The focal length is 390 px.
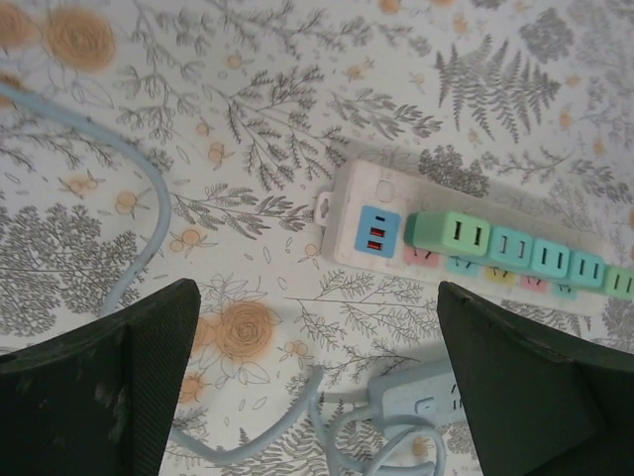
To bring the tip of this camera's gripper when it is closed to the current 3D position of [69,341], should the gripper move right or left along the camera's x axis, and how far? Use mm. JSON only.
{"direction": "left", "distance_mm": 56}

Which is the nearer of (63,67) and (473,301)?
(473,301)

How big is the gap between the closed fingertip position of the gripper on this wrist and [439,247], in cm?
14.0

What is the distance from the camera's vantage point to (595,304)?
1.244 feet

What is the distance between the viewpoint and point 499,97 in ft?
1.213

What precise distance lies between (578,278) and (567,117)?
19.6cm

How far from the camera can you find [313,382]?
29.1cm

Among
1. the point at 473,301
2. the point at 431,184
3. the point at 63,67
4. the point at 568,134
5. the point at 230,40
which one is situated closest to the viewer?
the point at 473,301

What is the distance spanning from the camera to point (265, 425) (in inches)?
11.53

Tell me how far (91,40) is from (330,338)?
267mm

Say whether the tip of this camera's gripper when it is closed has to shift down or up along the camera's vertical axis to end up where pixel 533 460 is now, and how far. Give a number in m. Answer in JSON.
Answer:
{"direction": "down", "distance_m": 0.029}

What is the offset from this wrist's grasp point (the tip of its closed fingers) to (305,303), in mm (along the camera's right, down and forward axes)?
(-7, 32, 153)

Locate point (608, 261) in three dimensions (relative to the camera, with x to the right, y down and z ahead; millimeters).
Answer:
(332, 25, 432)

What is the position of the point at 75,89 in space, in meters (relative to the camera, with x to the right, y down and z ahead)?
(-0.151, -0.095, 0.244)

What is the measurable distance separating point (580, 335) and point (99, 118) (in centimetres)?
49.4

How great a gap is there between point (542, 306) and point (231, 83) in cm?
33.3

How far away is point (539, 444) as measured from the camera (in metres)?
0.080

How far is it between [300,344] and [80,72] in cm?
24.1

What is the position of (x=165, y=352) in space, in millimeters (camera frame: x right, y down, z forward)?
(-45, 35, 117)

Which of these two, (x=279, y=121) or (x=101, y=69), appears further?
(x=279, y=121)

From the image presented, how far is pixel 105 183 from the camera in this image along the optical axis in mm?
251

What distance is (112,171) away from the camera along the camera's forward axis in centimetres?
25.3

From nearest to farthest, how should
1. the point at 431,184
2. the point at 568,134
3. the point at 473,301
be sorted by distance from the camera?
the point at 473,301 < the point at 431,184 < the point at 568,134

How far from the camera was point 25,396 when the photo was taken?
0.062 metres

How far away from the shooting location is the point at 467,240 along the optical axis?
262 millimetres

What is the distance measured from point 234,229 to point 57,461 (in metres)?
0.215

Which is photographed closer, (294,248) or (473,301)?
(473,301)
